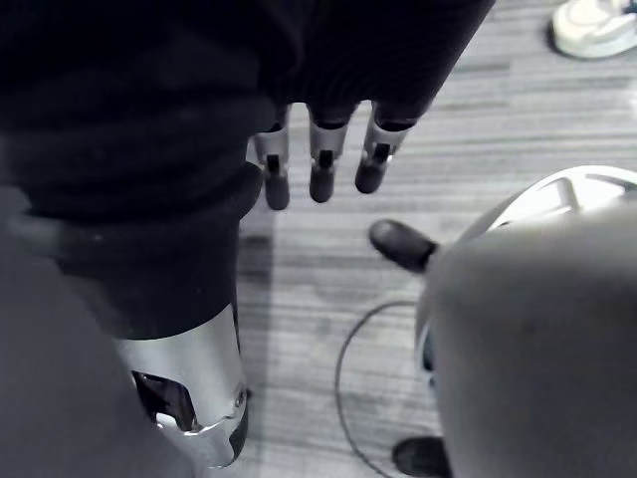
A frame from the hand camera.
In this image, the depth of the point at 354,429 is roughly 59 cm.
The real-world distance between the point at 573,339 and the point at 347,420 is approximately 62 cm.
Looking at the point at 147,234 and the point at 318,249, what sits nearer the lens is the point at 147,234.
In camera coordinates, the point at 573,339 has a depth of 7 cm.
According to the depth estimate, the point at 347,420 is 60 cm from the camera.
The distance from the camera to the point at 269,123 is 6 cm.
